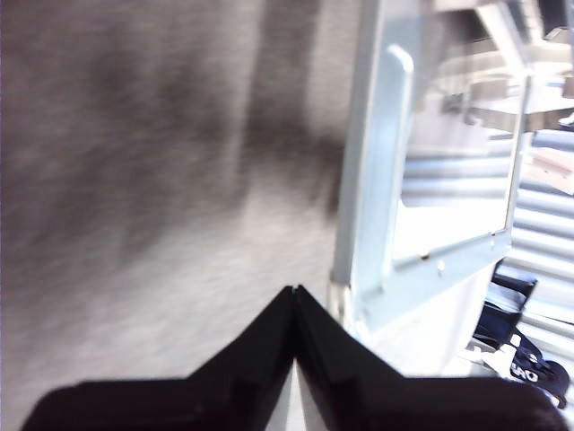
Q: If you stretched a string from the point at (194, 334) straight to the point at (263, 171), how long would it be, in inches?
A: ~2.5 inches
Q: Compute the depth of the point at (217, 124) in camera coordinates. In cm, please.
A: ~12.9 centimeters
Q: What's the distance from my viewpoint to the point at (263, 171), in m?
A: ~0.153 meters
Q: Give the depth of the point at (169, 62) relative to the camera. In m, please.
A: ~0.110 meters
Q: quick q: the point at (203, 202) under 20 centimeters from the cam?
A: yes
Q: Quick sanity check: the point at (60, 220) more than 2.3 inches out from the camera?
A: yes
